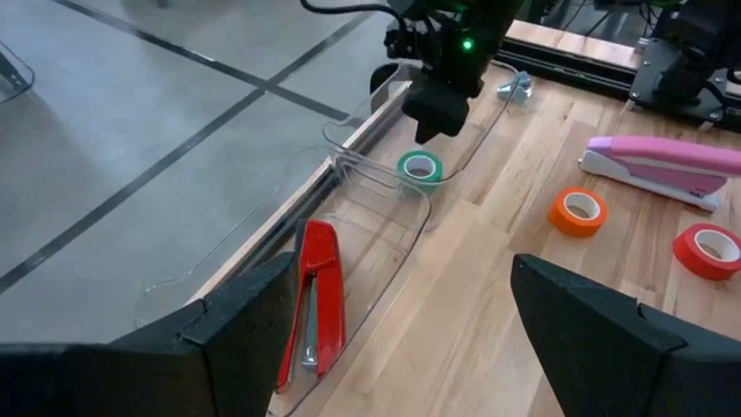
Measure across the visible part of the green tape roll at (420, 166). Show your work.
True size ~ 6.3 cm
Edges: (404, 154), (439, 181)
Size in pixels = sqrt((439 - 404)**2 + (181 - 154)**2) = 44 px
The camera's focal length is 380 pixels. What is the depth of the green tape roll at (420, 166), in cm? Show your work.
Depth = focal length * true size / size in pixels = 380 * 6.3 / 44 = 54.4 cm
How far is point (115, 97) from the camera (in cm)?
219.2
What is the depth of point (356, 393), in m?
0.361
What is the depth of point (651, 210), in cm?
48.2
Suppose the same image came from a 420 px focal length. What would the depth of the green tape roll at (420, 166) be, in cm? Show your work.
Depth = focal length * true size / size in pixels = 420 * 6.3 / 44 = 60.1 cm
